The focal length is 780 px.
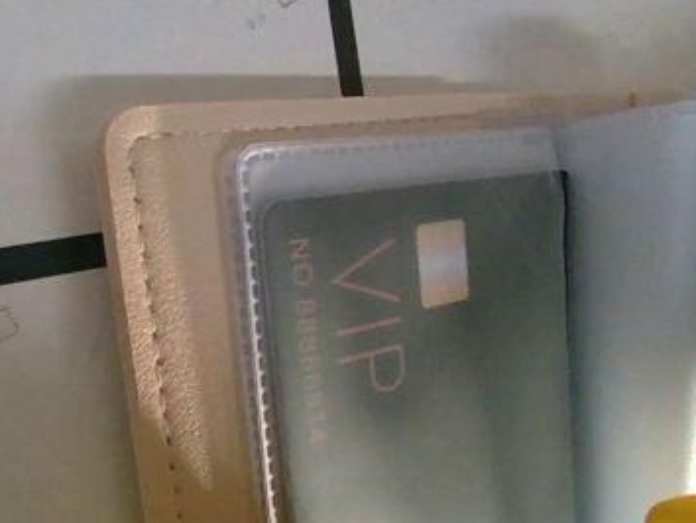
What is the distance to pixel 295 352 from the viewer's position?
91 millimetres

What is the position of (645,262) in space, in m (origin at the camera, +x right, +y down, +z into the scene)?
(0.044, 0.000, 0.117)

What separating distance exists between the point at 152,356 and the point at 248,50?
4.2 cm

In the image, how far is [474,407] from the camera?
0.360ft

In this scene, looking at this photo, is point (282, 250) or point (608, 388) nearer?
point (282, 250)

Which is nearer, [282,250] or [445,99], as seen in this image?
[282,250]

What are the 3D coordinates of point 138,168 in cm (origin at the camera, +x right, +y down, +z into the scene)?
(-2.2, -1.0, 8.3)

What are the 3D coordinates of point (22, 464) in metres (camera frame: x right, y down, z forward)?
(-0.035, 0.022, 0.081)

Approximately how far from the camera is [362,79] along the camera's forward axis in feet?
0.364

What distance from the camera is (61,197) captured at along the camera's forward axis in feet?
0.279

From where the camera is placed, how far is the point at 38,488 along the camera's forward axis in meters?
0.082

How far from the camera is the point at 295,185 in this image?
0.091 metres

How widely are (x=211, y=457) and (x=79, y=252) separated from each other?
27 mm

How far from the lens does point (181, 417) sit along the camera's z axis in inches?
3.32

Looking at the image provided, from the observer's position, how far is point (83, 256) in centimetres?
8.6

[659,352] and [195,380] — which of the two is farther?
[659,352]

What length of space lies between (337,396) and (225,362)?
16mm

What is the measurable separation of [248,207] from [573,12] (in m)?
0.081

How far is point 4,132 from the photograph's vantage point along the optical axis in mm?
82

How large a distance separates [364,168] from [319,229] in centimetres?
1.0
